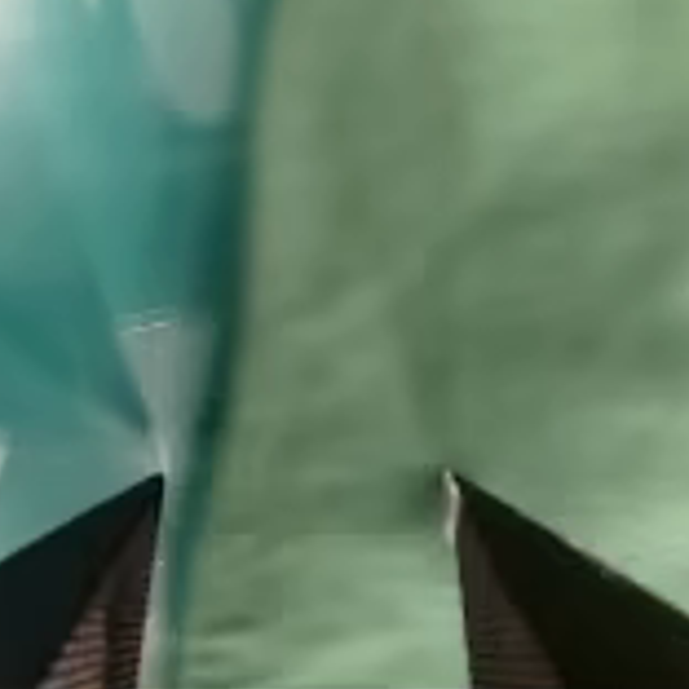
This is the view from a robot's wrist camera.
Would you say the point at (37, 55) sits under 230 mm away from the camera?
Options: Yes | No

Yes

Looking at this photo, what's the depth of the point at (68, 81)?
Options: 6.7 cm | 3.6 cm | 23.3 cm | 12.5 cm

12.5 cm

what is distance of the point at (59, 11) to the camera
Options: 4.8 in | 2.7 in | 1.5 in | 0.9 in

4.8 in

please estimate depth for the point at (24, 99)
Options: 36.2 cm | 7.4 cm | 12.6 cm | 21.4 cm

12.6 cm

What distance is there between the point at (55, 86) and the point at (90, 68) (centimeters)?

0.5 cm

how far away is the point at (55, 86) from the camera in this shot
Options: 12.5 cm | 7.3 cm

12.5 cm

